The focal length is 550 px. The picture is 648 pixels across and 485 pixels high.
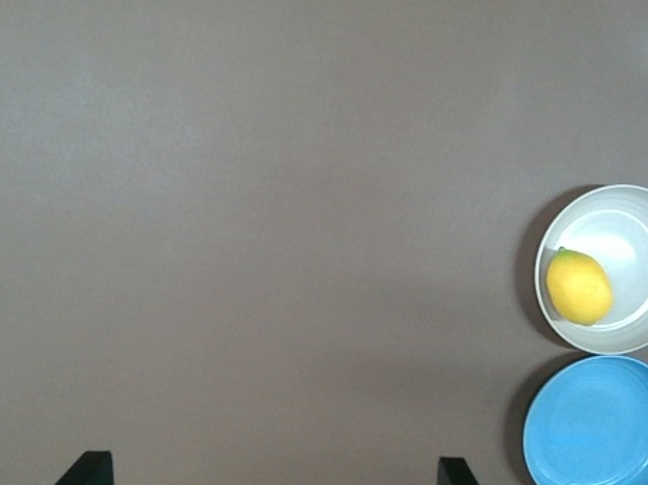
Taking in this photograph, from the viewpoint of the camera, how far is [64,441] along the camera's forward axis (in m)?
0.607

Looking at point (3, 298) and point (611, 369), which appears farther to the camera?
point (611, 369)

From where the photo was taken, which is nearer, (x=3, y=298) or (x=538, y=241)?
(x=3, y=298)

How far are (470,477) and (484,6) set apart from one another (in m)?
0.609

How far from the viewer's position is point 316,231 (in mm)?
625

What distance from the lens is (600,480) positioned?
66.9 cm

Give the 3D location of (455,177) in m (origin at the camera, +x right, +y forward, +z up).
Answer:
(0.151, 0.639, 0.073)

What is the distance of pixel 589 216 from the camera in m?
0.644

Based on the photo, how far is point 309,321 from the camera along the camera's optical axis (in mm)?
630

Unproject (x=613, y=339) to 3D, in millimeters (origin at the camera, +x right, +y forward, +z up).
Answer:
(342, 650, -115)

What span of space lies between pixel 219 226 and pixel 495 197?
31.9 centimetres

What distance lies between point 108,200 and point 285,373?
0.910 ft

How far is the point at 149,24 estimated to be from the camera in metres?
0.592

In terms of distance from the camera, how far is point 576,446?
2.174 ft

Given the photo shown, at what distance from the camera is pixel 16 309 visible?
59.4 centimetres

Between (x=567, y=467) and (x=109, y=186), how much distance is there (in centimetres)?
63.4

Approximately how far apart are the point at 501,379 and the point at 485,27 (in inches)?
16.06

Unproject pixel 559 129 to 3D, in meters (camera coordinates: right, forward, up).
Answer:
(0.272, 0.649, 0.130)

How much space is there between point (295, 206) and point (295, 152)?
5.9 centimetres

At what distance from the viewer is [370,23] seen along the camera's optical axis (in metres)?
0.618

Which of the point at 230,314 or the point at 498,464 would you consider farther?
the point at 498,464
